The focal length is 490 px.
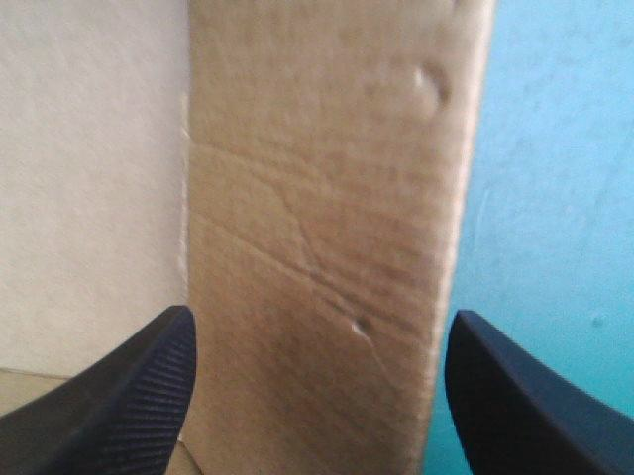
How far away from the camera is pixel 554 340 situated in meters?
0.195

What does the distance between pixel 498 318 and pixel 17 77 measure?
0.654ft

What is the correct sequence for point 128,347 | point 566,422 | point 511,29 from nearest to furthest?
1. point 566,422
2. point 128,347
3. point 511,29

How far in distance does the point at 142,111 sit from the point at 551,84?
145 mm

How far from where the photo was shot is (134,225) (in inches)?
7.34

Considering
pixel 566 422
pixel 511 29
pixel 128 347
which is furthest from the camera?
pixel 511 29

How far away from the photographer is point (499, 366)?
9.2 centimetres

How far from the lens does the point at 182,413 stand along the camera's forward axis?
112 millimetres

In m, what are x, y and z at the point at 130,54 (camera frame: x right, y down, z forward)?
(-0.064, -0.055, 0.171)

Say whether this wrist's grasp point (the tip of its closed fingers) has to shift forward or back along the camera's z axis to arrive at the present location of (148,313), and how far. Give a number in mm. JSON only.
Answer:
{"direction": "forward", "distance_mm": 73}

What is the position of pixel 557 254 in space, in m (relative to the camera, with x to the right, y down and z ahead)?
(0.092, 0.015, 0.188)

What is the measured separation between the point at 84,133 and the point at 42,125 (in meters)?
0.015

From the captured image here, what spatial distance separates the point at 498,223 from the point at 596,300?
0.050 metres

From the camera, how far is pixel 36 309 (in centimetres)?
19.4

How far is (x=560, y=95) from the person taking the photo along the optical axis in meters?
0.174

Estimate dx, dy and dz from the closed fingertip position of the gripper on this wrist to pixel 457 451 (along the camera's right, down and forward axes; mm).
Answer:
(58, 68, 85)

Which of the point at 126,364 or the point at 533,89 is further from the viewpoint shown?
the point at 533,89

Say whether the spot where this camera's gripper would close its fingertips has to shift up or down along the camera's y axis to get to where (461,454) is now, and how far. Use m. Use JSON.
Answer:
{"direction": "down", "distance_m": 0.069}

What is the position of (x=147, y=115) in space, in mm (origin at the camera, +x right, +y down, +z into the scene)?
(-60, -36, 177)

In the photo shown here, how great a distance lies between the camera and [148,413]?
9.2cm

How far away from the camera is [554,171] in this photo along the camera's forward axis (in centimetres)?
18.0

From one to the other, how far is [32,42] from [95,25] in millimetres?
23

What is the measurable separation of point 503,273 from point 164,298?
13.2 centimetres

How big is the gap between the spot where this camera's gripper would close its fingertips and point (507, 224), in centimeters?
9.9

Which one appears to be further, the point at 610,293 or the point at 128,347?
the point at 610,293

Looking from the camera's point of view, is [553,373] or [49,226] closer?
[553,373]

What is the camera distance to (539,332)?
0.195 m
